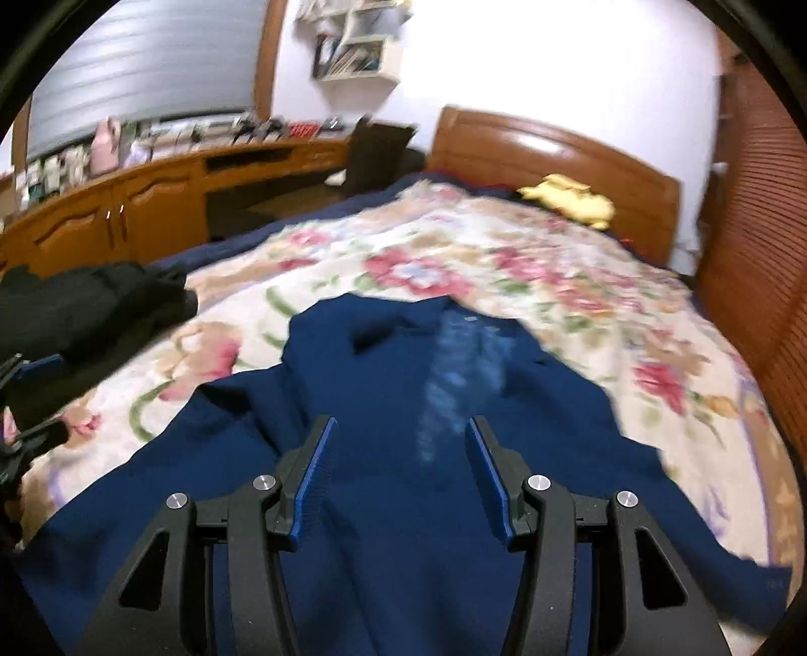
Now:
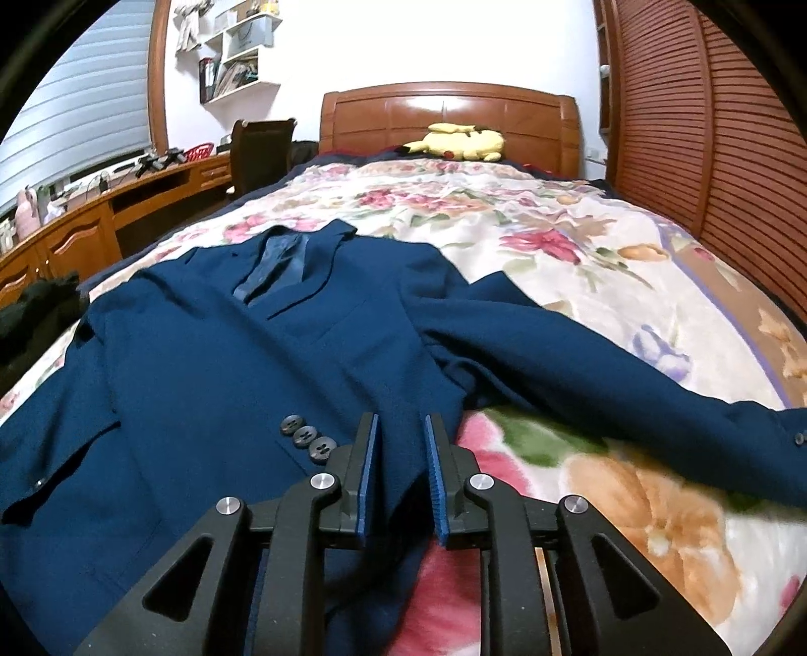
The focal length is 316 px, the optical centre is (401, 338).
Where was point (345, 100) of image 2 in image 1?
[465, 120]
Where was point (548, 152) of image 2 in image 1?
[644, 229]
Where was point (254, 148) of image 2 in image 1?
[373, 149]
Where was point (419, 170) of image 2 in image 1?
[532, 221]
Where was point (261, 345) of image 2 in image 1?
hidden
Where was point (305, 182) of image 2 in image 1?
[417, 200]
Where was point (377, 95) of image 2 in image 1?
[497, 123]
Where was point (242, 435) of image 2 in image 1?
hidden
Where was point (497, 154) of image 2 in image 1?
[605, 225]
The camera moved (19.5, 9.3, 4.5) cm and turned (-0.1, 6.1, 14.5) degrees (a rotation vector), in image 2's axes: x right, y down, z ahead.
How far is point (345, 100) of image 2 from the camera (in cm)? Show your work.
In image 1: (465, 120)
Lens distortion: too large to triangulate
Depth ≈ 133.9 cm
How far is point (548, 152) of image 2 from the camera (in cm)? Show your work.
In image 1: (644, 229)
Lens distortion: too large to triangulate
Depth ≈ 120.9 cm
